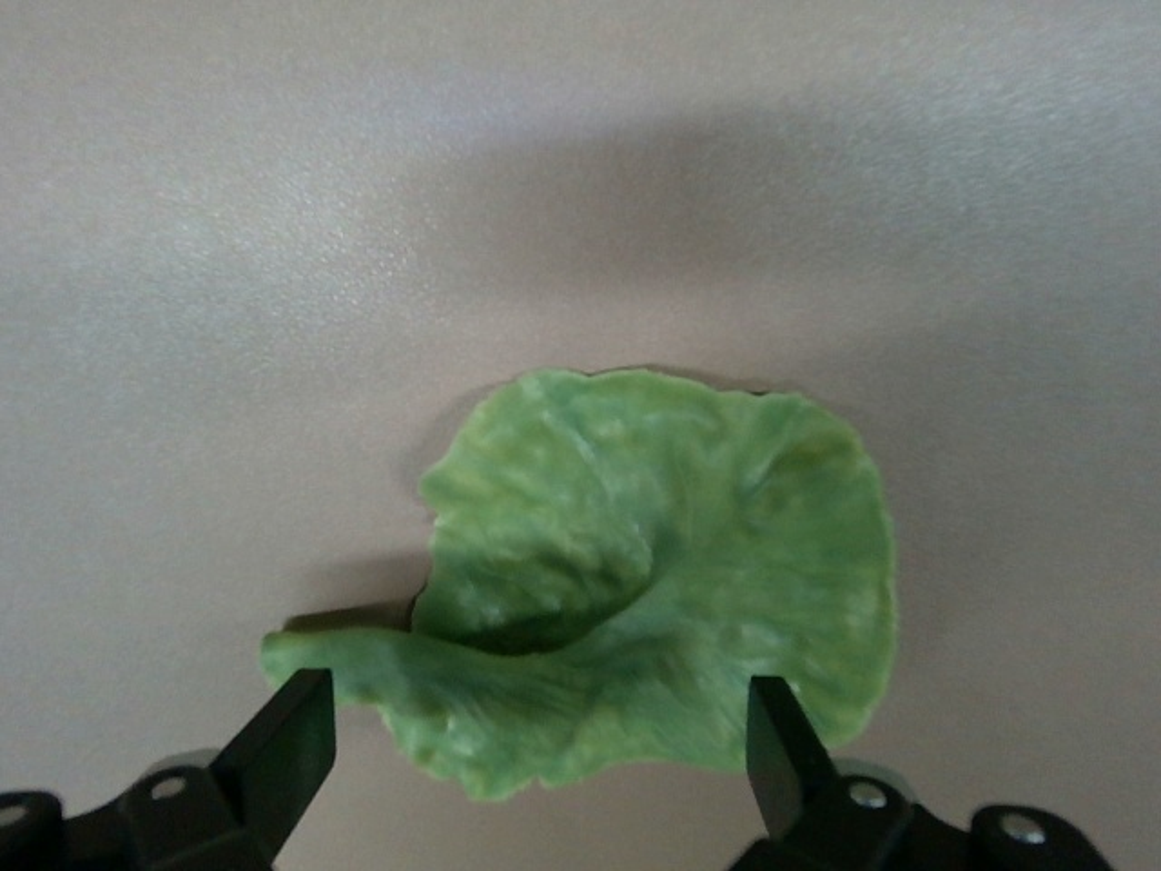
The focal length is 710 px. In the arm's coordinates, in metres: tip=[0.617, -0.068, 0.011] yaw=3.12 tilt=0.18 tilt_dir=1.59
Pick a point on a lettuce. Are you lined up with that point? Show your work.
Lettuce: at (655, 539)
Where the gripper would land: (542, 702)
Gap right in the picture ≈ 0.028 m
Gap up in the picture ≈ 0.036 m
Picture right, in the arm's axes = (cos(yaw), sin(yaw)) = (cos(3.12), sin(3.12)) = (-1.000, 0.022)
Picture up, in the arm's axes = (-sin(yaw), cos(yaw)) = (-0.022, -1.000)
Move = gap right · picture right + gap up · picture up = 0.028 · (-1.000, 0.022) + 0.036 · (-0.022, -1.000) = (-0.029, -0.035) m
Goal = tip + move = (0.617, -0.068) + (-0.029, -0.035) = (0.588, -0.103) m
Length of the move = √((-0.029)² + (-0.035)²) = 0.045 m
Lined up (within 0.02 m)? 0.045 ≥ 0.02, so no
